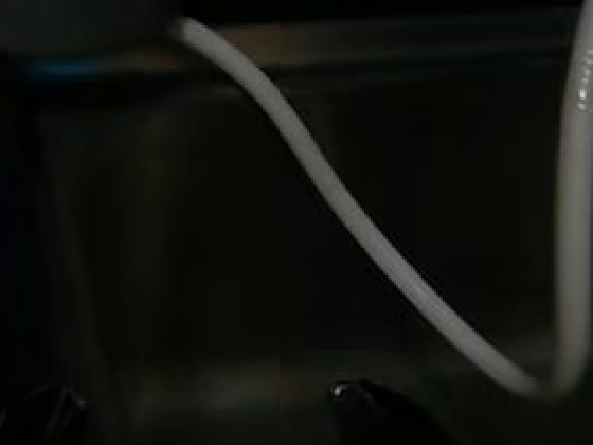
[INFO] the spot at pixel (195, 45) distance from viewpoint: 36.6cm.
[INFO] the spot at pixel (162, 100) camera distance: 37.4cm.
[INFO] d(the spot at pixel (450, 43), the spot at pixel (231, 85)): 11.2cm.
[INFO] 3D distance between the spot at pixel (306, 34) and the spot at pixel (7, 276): 21.3cm.
